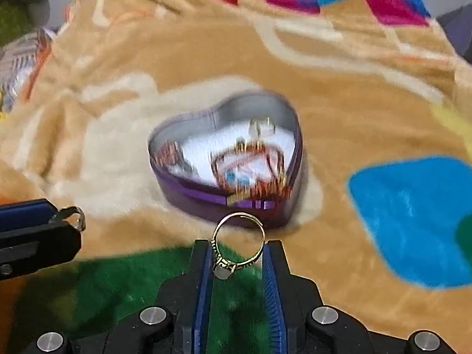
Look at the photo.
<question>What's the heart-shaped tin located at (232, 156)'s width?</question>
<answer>9.4 centimetres</answer>
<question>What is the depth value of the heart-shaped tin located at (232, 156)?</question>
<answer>21.5 centimetres</answer>
